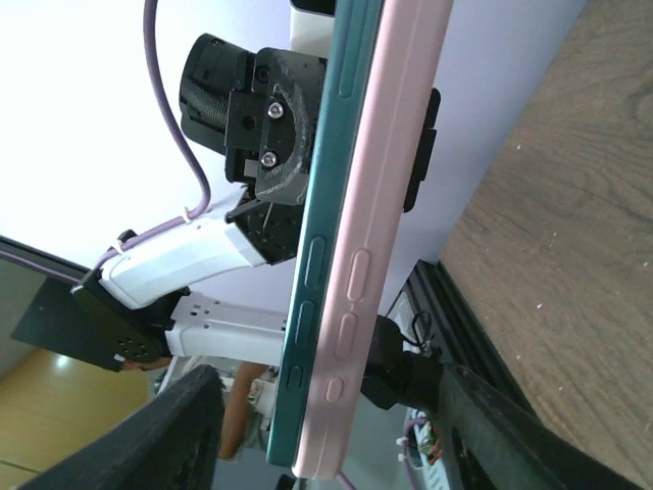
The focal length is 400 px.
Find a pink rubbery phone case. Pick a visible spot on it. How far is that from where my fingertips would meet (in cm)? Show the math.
Where the fingertips would meet: pixel (331, 388), depth ≈ 9.5 cm
Pink rubbery phone case: pixel (413, 25), depth ≈ 7.2 cm
Ahead = object depth − fingertip depth = 7.2 − 9.5 = -2.3 cm
Right of the fingertips ≈ 1.5 cm
Down from the fingertips ≈ -7.5 cm
Total distance = √(ahead² + right² + down²) = √((-2.3)² + 1.5² + (-7.5)²) = 8.0 cm
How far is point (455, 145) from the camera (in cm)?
67.5
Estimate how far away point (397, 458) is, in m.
0.544
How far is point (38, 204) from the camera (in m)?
0.710
